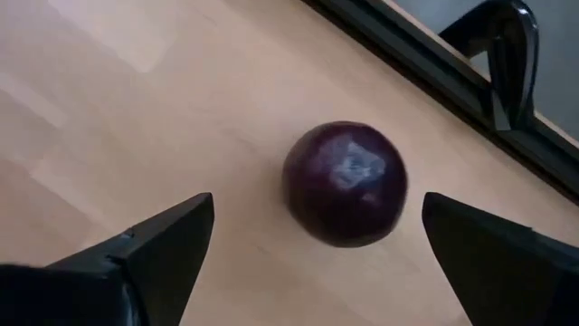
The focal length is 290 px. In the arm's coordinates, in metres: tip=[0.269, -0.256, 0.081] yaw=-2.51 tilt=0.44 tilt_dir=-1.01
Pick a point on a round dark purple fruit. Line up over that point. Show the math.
Round dark purple fruit: at (345, 184)
Spot straight below the gripper: (307, 206)
Gap right in the picture ~ 0.017 m
Gap up in the picture ~ 0.011 m
Picture right, in the arm's axes = (cos(yaw), sin(yaw)) = (cos(-2.51), sin(-2.51)) = (-0.807, -0.590)
Picture up, in the arm's axes = (-sin(yaw), cos(yaw)) = (0.590, -0.807)
Move = gap right * picture right + gap up * picture up = 0.017 * (-0.807, -0.590) + 0.011 * (0.590, -0.807) = (-0.007, -0.019) m
New position = tip + move = (0.269, -0.256) + (-0.007, -0.019) = (0.262, -0.275) m
Distance to move = sqrt((-0.007)**2 + (-0.019)**2) = 0.02025 m
Lined up already (within 0.02 m)? 0.02025 >= 0.02, so no
